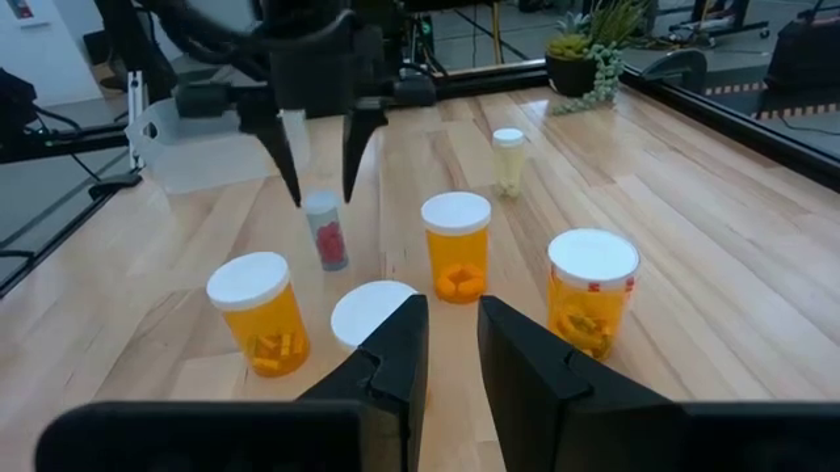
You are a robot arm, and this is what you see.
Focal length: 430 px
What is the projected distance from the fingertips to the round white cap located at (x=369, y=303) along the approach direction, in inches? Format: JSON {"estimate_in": 3}
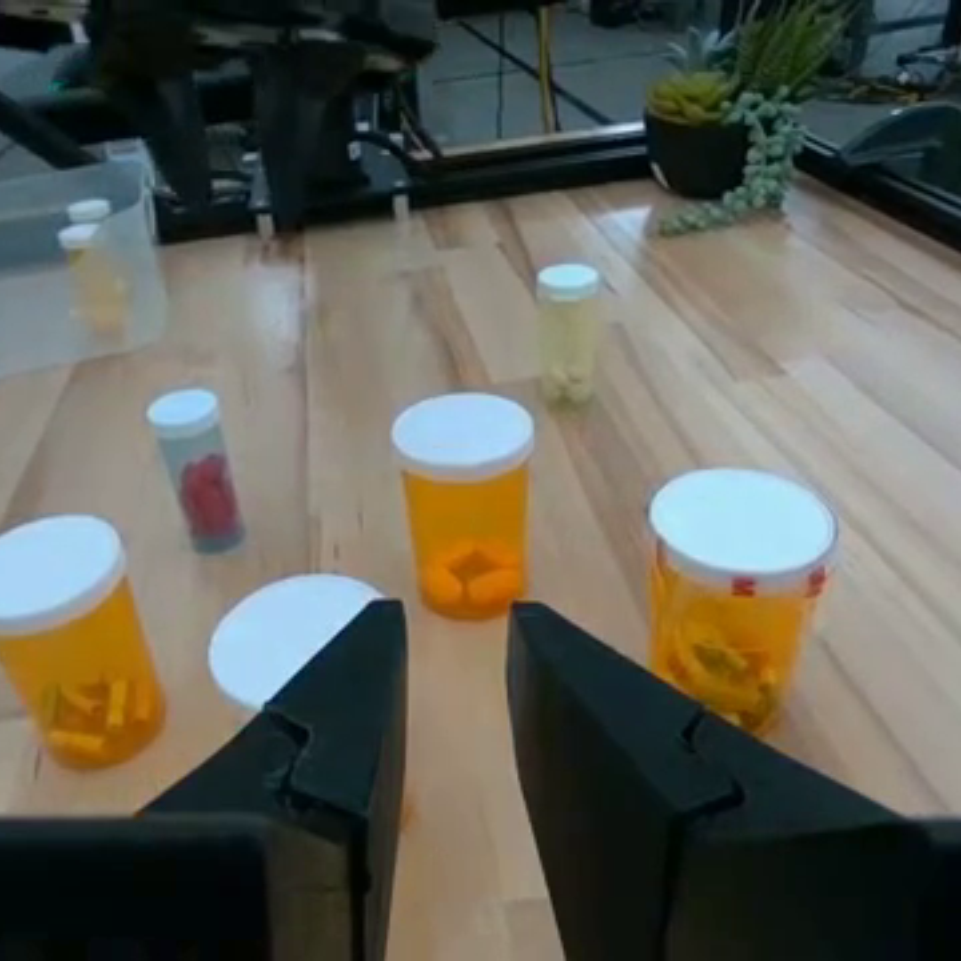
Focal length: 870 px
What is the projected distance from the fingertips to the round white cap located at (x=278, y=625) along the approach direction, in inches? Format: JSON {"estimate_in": 3}
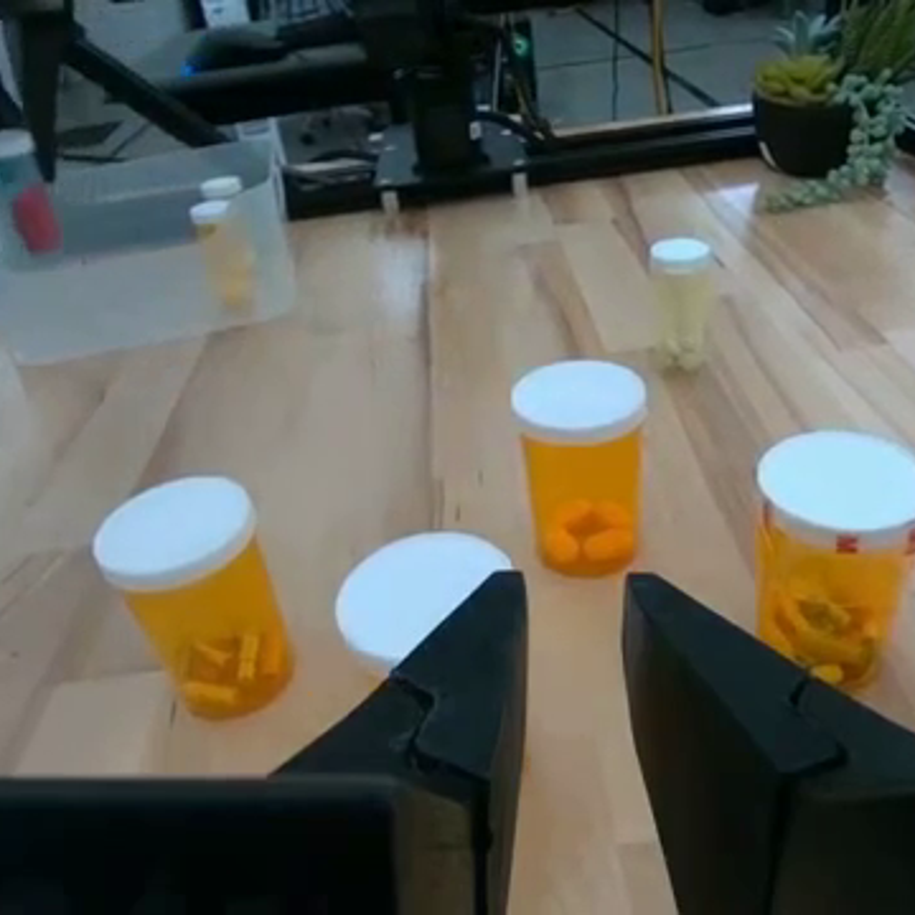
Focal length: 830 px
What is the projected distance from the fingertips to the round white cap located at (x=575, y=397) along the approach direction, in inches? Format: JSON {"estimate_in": 7}
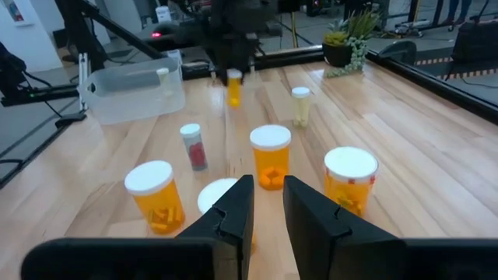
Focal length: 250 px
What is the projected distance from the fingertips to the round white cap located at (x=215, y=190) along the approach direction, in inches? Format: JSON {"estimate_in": 3}
